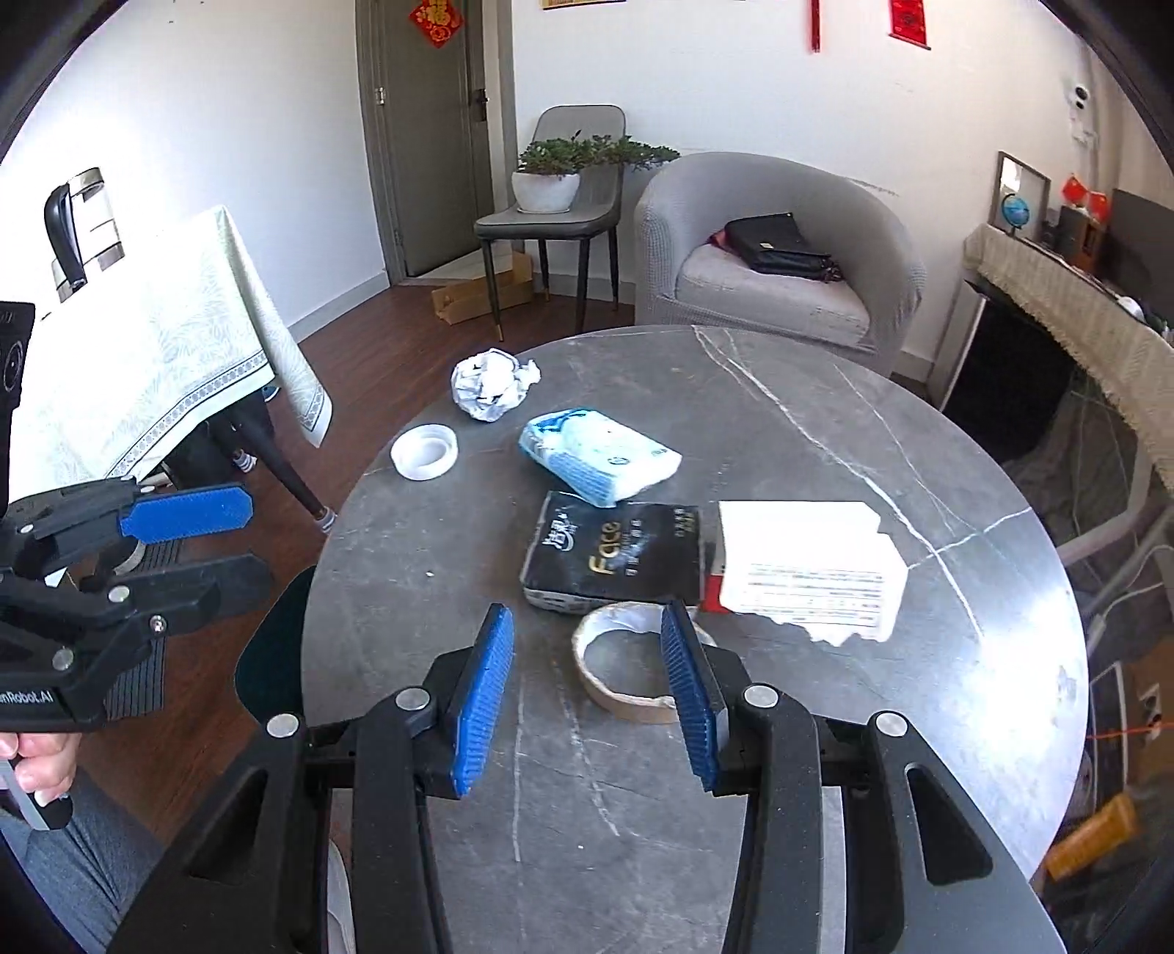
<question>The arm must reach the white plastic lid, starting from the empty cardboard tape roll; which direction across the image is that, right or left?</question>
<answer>left</answer>
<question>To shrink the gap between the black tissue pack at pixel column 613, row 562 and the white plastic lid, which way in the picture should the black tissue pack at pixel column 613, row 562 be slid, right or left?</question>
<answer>left</answer>
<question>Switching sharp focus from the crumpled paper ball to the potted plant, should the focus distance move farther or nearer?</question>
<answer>farther</answer>
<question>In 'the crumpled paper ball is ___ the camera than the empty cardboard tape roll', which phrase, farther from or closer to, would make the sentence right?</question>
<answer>farther from</answer>
